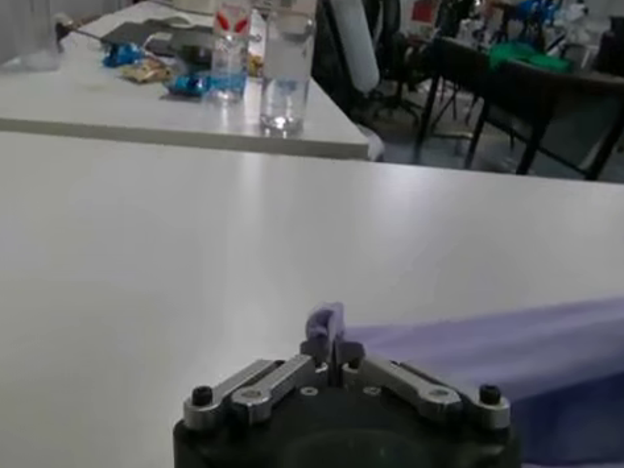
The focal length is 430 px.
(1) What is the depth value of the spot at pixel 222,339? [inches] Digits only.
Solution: 10.6
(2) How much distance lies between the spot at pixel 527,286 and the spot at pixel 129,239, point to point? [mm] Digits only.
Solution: 331
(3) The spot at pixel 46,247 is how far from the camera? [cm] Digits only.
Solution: 32.2
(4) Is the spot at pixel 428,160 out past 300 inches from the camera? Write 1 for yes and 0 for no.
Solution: 0
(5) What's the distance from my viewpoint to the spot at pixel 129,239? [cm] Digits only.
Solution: 34.5
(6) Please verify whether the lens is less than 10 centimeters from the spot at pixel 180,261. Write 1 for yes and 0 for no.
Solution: 0
